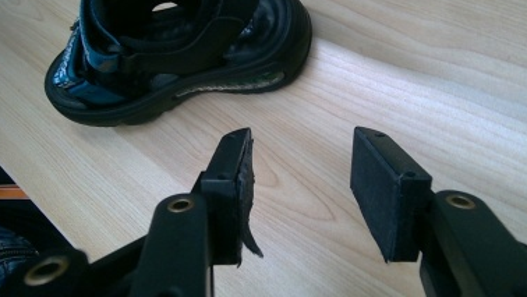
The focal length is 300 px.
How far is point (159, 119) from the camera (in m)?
0.228
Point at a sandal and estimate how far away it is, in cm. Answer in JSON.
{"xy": [148, 56], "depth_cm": 15.9}
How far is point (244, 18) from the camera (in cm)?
15.4
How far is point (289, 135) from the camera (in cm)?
19.6
